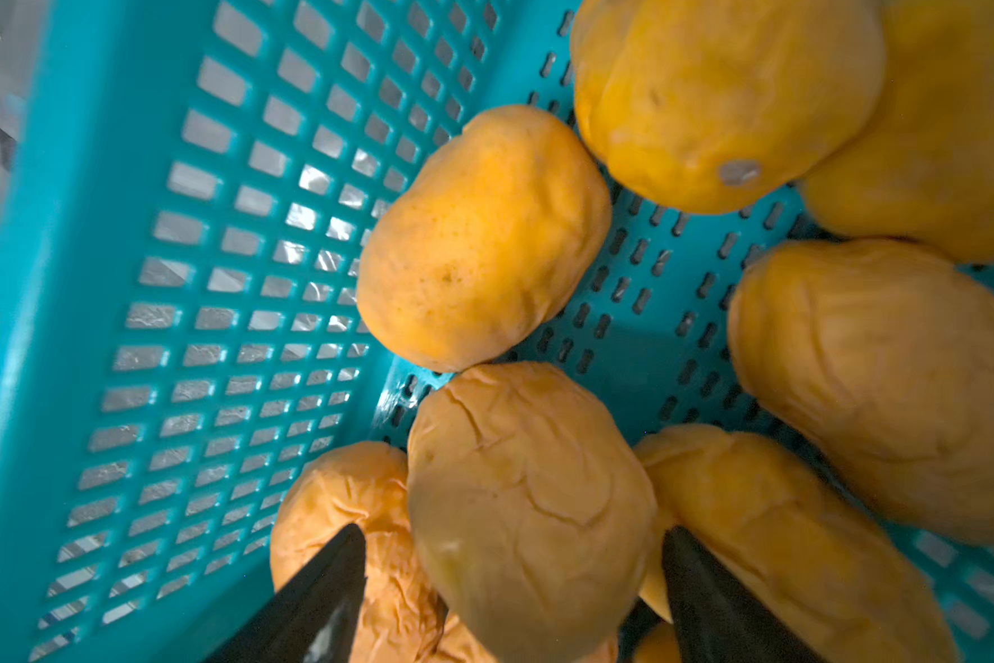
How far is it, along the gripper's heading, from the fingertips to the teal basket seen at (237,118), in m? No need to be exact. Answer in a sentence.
For the fingertips to be even with the teal basket seen at (237,118), the arm must advance 0.03 meters.

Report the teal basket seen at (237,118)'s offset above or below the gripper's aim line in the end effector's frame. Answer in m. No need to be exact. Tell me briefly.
You'd move 0.09 meters up.

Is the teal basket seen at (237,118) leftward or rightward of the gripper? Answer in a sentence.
Horizontally, the teal basket seen at (237,118) is offset from the gripper to the left.

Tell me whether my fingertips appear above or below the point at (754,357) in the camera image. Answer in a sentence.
The fingertips appear below the point at (754,357) in the camera image.

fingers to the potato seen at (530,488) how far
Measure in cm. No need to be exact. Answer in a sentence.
The Euclidean distance from the gripper fingertips to the potato seen at (530,488) is 2 centimeters.

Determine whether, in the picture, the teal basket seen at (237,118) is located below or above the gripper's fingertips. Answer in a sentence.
The teal basket seen at (237,118) appears above the gripper's fingertips in the picture.

